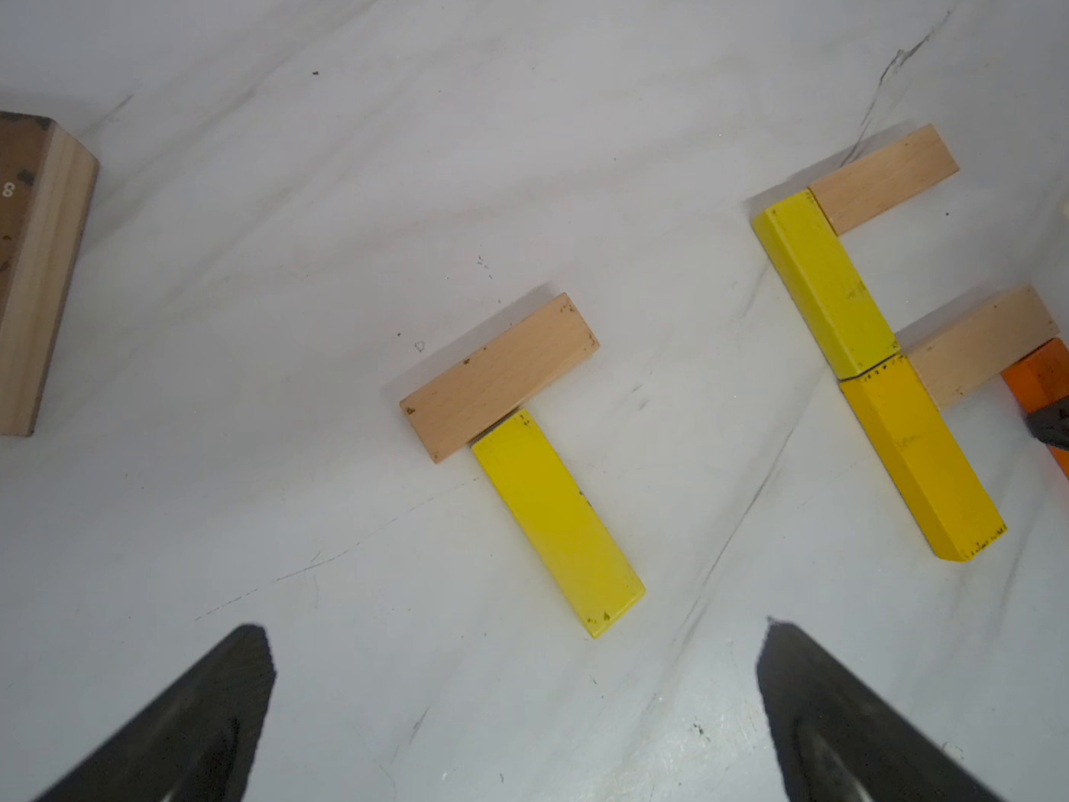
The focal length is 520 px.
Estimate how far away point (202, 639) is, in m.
0.20
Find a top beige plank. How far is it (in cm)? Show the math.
Position in the image: (882, 177)
Edge pixels: (870, 153), (898, 205)
Size in the image = √((898 - 870)² + (205 - 153)²) = 59 px
Actual size ≈ 3.0 cm
Depth = focal length · actual size / size in the image = 520 · 3.0 / 59 = 26.4 cm
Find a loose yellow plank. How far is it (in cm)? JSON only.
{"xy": [558, 522], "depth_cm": 21.7}
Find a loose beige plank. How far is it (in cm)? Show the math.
Position in the image: (497, 374)
Edge pixels: (417, 434), (584, 321)
Size in the image = √((584 - 417)² + (434 - 321)²) = 202 px
Actual size ≈ 8.8 cm
Depth = focal length · actual size / size in the image = 520 · 8.8 / 202 = 22.7 cm
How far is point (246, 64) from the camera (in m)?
0.26
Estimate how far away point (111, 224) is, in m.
0.23
